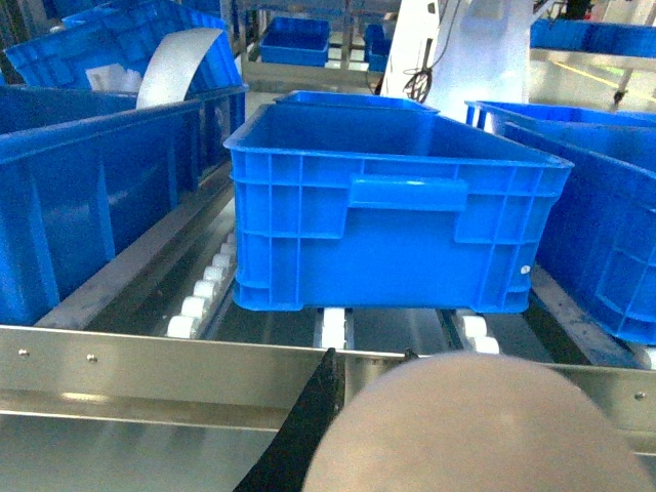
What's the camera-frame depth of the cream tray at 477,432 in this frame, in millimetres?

70 millimetres.

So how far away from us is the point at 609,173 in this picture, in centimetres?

42.3 centimetres.

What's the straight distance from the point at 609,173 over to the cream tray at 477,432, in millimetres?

451 millimetres.

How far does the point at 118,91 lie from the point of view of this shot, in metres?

0.763 metres.

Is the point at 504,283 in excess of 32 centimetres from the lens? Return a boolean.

True

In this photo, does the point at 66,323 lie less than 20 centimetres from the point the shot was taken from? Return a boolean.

False

